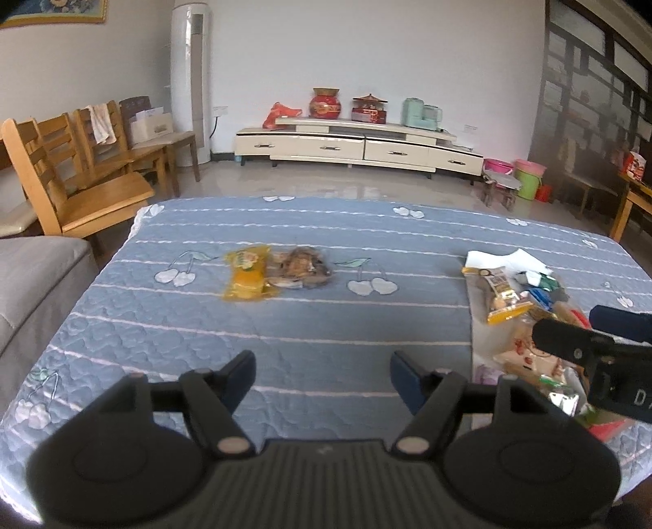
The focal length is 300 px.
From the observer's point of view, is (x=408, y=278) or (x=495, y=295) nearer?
(x=495, y=295)

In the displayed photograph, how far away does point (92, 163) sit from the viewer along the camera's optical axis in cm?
141.0

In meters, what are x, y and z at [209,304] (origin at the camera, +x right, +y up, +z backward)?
(-0.131, -0.022, -0.330)

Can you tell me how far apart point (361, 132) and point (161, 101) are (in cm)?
200.5

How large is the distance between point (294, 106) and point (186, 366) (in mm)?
2736

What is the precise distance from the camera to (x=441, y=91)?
2127 mm

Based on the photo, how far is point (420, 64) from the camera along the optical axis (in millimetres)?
2016

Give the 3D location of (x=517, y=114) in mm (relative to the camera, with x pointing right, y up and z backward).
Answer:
(1785, 1591, -2093)

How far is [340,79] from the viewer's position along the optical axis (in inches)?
87.16

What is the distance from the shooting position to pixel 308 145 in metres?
2.386

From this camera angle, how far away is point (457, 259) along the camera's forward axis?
1.435 ft

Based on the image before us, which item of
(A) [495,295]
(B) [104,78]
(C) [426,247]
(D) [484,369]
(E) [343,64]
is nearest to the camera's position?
(D) [484,369]

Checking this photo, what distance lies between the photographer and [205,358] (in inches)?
10.63

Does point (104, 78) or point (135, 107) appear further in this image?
point (135, 107)

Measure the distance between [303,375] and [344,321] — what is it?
0.269ft

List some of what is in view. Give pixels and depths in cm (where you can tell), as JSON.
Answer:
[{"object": "cream TV cabinet", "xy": [355, 149], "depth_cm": 234.3}, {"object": "white standing air conditioner", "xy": [192, 81], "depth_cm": 225.6}, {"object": "clear bag", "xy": [526, 309]}, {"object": "yellow snack pack", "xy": [247, 274], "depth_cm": 32.7}, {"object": "grey sofa", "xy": [33, 277]}]

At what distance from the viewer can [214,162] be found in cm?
273.8

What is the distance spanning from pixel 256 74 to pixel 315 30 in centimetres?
68.0
